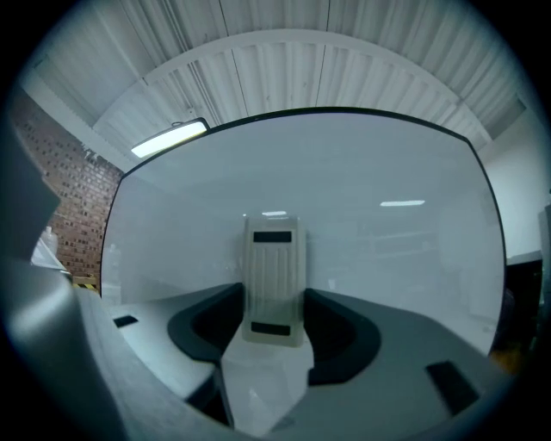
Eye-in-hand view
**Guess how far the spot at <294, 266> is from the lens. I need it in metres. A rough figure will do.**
0.09 m

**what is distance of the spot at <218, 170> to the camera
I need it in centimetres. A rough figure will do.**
20 cm

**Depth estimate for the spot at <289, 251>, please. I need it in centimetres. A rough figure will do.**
10 cm

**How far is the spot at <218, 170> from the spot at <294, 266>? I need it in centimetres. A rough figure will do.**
19 cm

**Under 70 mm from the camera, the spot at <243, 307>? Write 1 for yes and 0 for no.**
0

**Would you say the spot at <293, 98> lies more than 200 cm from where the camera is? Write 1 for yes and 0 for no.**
0

